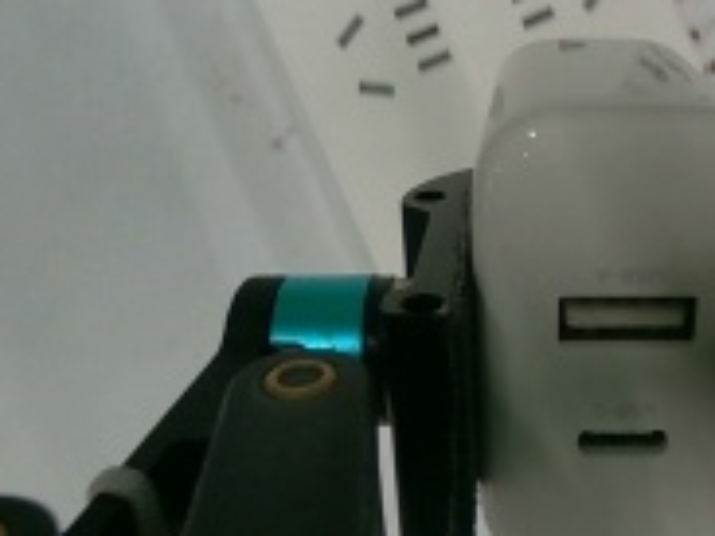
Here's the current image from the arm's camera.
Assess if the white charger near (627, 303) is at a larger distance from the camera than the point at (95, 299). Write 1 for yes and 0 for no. 0
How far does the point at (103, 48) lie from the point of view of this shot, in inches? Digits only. 8.6
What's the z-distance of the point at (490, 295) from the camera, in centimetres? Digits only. 8.9
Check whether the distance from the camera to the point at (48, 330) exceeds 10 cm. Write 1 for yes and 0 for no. 1
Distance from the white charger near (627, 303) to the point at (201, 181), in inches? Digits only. 5.9
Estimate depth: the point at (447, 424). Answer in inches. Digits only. 3.3
